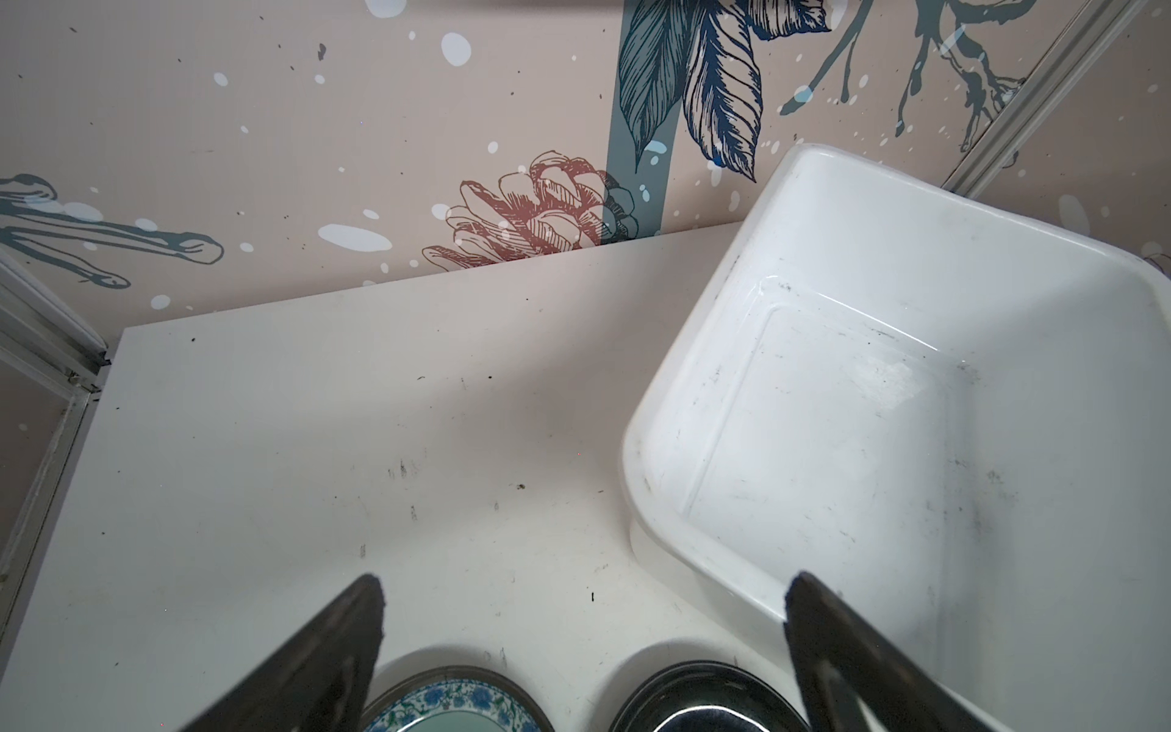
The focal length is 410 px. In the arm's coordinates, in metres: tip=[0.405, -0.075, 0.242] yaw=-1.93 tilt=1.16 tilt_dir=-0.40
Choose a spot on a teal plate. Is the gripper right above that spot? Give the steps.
Teal plate: pixel (457, 697)
Going straight down, the gripper lands at: (553, 679)
Offset right in the image ~ -0.059 m
Offset up in the image ~ -0.008 m
Image right, in the arm's axes = (cos(yaw), sin(yaw)) = (cos(-1.93), sin(-1.93)) = (-0.352, -0.936)
Image up, in the arm's axes = (-sin(yaw), cos(yaw)) = (0.936, -0.352)
Move = offset right * image right + offset up * image up = -0.059 * (-0.352, -0.936) + (-0.008) * (0.936, -0.352) = (0.013, 0.058) m
New position = tip + move = (0.405, -0.075) + (0.013, 0.058) = (0.418, -0.017) m
Distance to move = sqrt(0.013**2 + 0.058**2) = 0.059 m
Lined up (within 0.02 m)? 0.059 >= 0.02, so no
